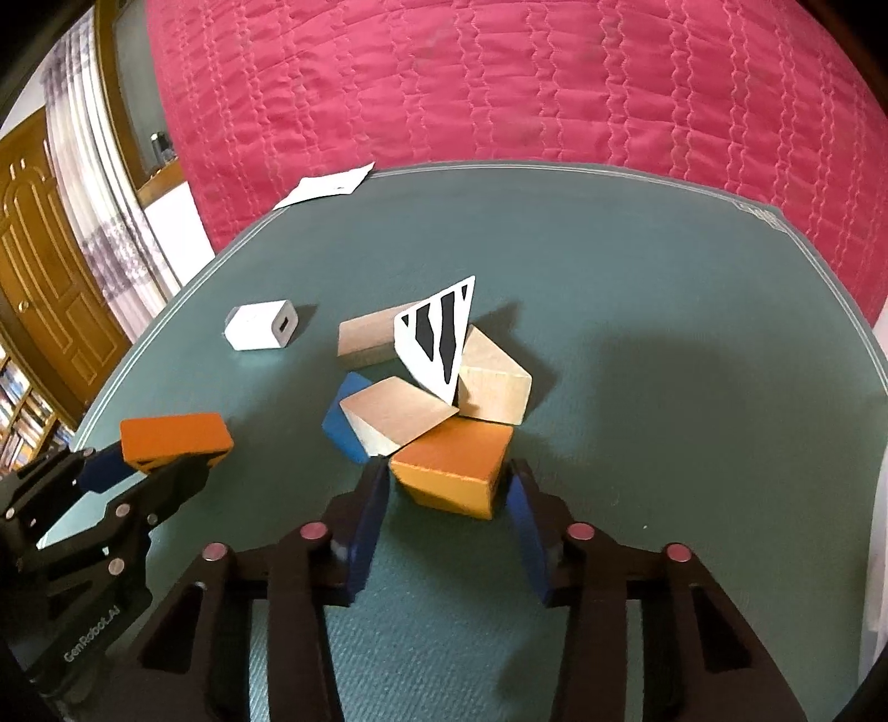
Judging by eye, the light wooden block located at (493, 384) is 13.0 centimetres from the camera.
Taking depth into account, the white zebra-striped triangle located at (439, 339) and the blue block located at (338, 417) are 5.1 centimetres apart.
The nearer to the camera, of the white zebra-striped triangle located at (439, 339) and the tan block located at (366, 336), is the white zebra-striped triangle.
From where the picture was taken, the blue block located at (338, 417) is about 12.8 centimetres away.
A gripper closing on the pale wedge located at (395, 414) needs an opening of about 3.2 centimetres.
